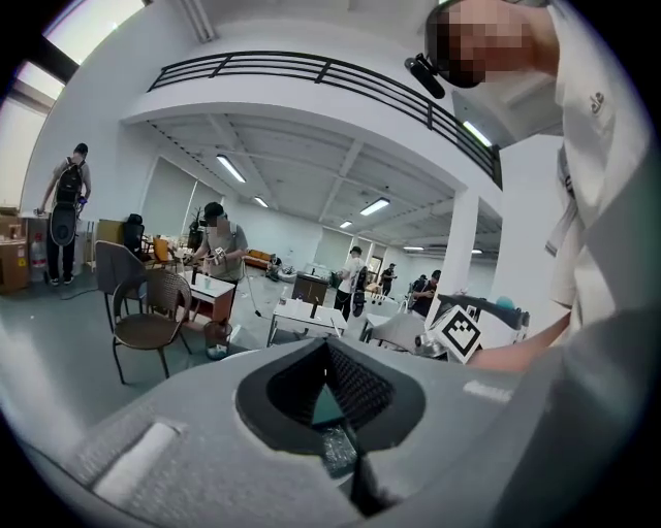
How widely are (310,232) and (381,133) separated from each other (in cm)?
403.7

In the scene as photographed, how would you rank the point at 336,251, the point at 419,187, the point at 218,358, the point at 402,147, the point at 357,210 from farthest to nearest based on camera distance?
the point at 336,251 → the point at 357,210 → the point at 419,187 → the point at 402,147 → the point at 218,358

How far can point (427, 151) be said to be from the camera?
136.4cm

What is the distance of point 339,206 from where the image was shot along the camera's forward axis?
462.9 cm

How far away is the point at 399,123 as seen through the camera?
130.7 cm

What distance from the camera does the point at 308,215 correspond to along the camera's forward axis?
501.7 cm

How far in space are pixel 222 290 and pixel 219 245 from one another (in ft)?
1.63

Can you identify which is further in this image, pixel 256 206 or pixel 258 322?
pixel 256 206

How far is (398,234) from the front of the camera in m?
4.81

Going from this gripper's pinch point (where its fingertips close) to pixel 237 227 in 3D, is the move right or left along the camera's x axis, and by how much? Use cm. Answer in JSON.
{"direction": "left", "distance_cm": 101.7}

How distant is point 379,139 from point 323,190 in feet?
8.53

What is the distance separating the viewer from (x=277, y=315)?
4.362ft

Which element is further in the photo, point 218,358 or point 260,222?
point 260,222

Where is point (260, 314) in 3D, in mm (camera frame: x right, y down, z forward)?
(-1217, 995, 2678)

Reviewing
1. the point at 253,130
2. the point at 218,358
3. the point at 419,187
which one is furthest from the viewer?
the point at 419,187

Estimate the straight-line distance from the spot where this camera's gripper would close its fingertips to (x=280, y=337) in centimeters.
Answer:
170.0

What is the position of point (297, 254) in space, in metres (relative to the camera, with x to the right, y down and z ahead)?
(-0.943, -0.217, 5.098)

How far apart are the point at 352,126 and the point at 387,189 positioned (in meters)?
1.80

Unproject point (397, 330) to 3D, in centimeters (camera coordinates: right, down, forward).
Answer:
(59.9, 59.4, 118.4)

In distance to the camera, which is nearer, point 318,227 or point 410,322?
point 410,322

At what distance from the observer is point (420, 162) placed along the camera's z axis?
1.46 meters

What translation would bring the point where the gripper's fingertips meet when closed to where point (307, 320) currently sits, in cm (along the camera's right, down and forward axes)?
(-18.5, 50.2, 127.3)

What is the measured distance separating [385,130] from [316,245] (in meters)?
4.09

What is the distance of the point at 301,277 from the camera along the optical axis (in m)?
3.69

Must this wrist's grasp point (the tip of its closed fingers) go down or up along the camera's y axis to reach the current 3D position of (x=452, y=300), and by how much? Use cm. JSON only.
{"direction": "down", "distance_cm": 27.7}

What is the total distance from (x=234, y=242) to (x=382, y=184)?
2680mm

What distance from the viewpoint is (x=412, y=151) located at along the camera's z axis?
134.5cm
